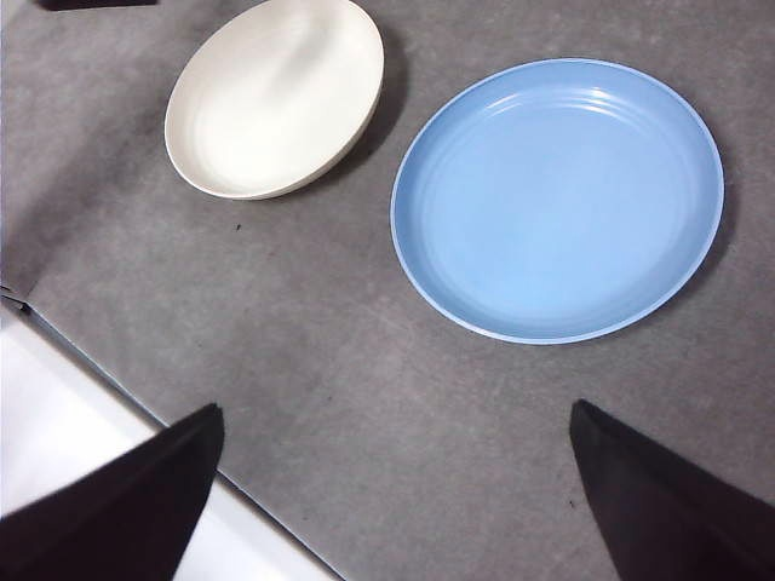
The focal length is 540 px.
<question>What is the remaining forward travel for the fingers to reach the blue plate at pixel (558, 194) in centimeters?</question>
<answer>~26 centimetres</answer>
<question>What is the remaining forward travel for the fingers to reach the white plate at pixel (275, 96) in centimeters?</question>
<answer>~40 centimetres</answer>
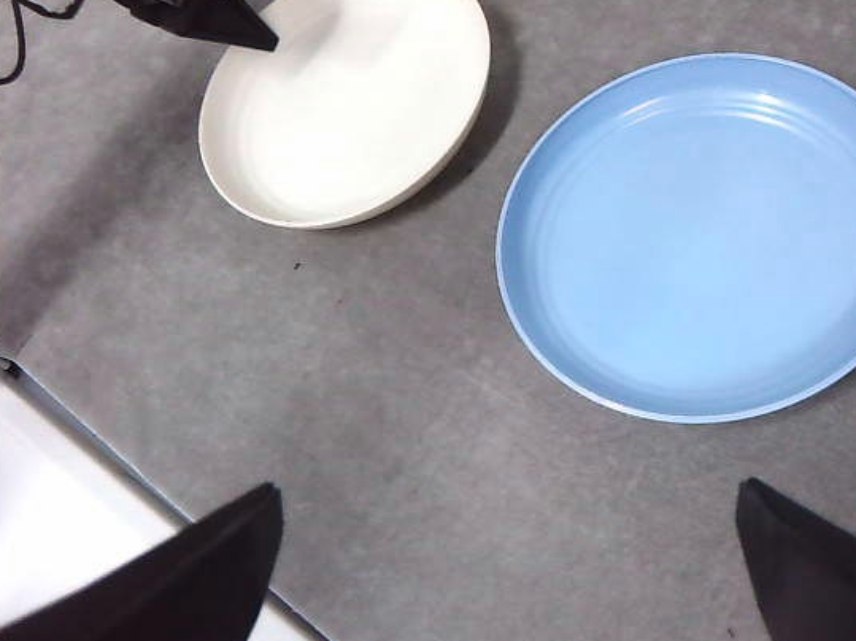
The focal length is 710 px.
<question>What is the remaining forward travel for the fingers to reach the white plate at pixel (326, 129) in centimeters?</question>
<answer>~38 centimetres</answer>
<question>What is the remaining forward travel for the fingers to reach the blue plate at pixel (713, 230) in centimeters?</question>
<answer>~26 centimetres</answer>
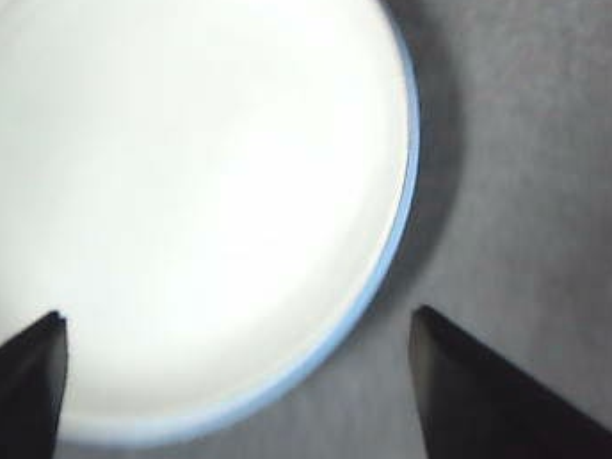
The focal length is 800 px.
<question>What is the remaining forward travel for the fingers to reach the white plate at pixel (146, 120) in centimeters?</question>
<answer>~19 centimetres</answer>
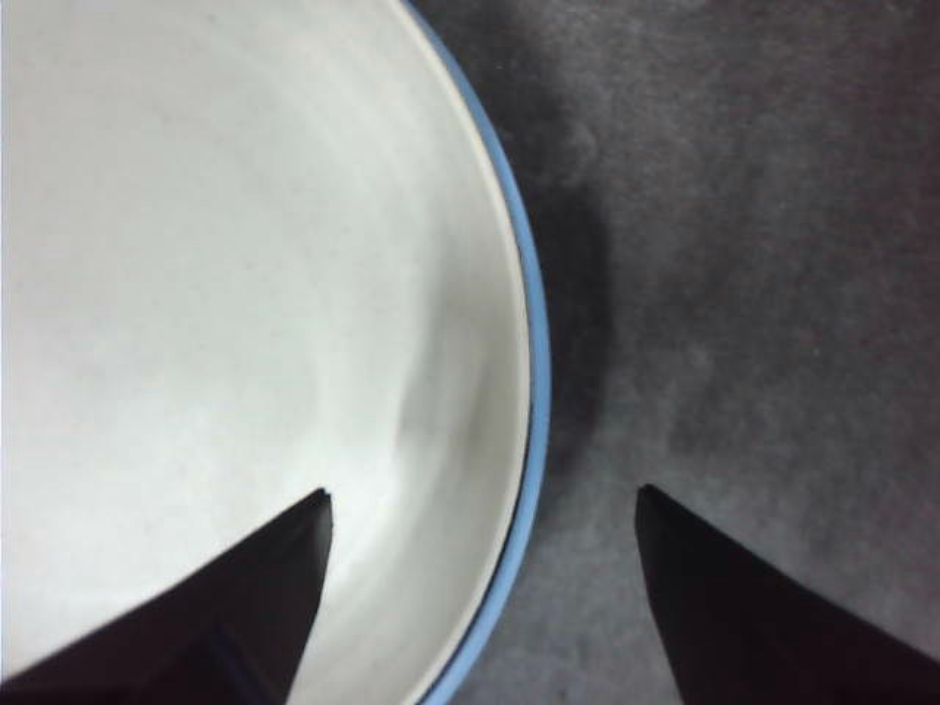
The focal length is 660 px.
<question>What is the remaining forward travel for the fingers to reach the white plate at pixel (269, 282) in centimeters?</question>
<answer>~4 centimetres</answer>
